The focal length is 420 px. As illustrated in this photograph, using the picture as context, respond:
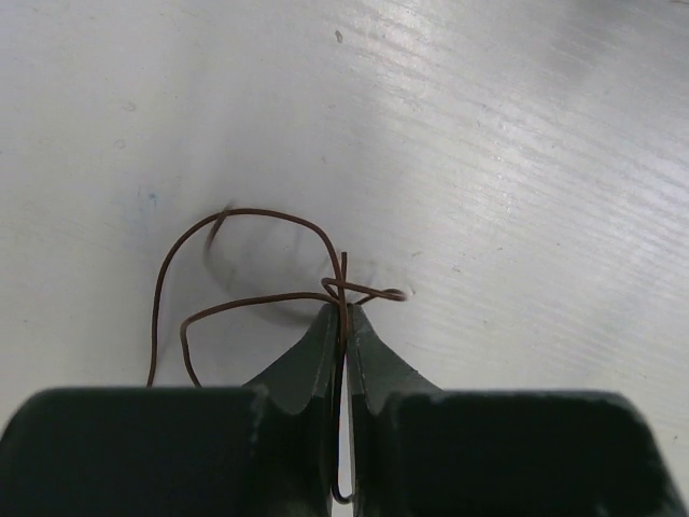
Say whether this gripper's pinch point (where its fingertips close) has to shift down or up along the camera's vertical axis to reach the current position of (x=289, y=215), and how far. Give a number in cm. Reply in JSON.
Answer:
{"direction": "up", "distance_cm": 3.3}

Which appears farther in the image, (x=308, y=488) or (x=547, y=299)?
(x=547, y=299)

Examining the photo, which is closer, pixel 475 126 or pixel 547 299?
pixel 475 126

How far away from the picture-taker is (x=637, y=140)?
0.133 metres

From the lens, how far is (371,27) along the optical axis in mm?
119

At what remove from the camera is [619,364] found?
6.37 inches

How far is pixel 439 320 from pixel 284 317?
0.055m

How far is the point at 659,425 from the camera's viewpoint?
0.173 metres

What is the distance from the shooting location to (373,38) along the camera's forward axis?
0.120 m

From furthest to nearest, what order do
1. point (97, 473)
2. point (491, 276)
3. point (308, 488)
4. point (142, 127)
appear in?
1. point (491, 276)
2. point (142, 127)
3. point (308, 488)
4. point (97, 473)

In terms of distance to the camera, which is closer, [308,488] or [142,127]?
[308,488]

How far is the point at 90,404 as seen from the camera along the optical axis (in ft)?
0.108

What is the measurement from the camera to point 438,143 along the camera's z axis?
5.15 inches

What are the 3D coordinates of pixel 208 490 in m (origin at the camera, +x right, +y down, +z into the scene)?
(-0.010, 0.016, 0.029)

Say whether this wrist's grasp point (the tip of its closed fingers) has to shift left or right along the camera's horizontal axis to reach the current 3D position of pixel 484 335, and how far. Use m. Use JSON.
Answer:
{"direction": "right", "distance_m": 0.052}

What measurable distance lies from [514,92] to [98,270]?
0.476 feet

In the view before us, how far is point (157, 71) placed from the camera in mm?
121

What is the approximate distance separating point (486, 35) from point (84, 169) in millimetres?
127

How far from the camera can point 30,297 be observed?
0.143m

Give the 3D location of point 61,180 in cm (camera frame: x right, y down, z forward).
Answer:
(-8.9, -2.6, 13.0)

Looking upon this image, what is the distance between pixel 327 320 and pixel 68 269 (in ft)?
0.297

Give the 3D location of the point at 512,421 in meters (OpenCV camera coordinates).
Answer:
(0.013, 0.012, 0.032)

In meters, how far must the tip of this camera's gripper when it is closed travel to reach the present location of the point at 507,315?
0.059

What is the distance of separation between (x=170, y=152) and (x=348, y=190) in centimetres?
5.6

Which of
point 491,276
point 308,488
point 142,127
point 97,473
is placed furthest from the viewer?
point 491,276

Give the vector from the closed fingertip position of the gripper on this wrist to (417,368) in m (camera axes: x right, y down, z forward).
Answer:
(0.028, 0.022, 0.009)

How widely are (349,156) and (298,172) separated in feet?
0.054
